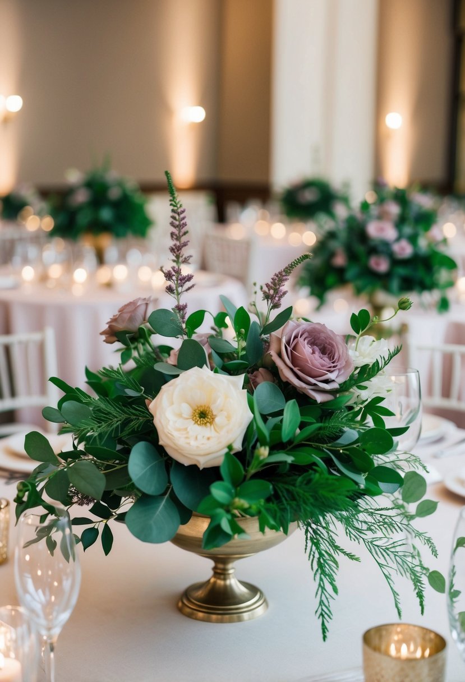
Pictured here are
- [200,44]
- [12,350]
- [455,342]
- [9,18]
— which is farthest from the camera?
[200,44]

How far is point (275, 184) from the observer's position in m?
9.85

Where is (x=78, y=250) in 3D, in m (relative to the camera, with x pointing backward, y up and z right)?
(-4.77, 0.52, -0.88)

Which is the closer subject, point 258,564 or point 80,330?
point 258,564

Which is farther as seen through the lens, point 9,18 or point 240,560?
point 9,18

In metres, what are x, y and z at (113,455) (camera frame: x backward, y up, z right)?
(-1.00, -0.14, -0.14)

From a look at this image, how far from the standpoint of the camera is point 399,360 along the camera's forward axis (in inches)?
103

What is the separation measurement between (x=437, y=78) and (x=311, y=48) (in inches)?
88.5

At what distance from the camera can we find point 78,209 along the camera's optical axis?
16.9ft

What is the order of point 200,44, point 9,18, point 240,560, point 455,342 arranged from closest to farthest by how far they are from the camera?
1. point 240,560
2. point 455,342
3. point 9,18
4. point 200,44

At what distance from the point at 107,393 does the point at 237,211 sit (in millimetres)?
8716

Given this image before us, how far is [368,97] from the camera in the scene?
1025 cm

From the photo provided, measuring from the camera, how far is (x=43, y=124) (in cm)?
894

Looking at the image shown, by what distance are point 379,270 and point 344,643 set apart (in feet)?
7.34

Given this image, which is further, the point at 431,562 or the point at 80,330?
the point at 80,330

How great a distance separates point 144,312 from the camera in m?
1.18

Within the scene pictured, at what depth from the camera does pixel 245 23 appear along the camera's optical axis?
32.7 feet

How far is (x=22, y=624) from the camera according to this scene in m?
0.81

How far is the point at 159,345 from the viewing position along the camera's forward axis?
1229 mm

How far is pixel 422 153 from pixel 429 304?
7967 millimetres

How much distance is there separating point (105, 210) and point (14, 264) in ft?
2.23

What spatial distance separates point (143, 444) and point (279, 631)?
34 cm

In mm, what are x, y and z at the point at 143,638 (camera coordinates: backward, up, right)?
(-1095, -390, -116)
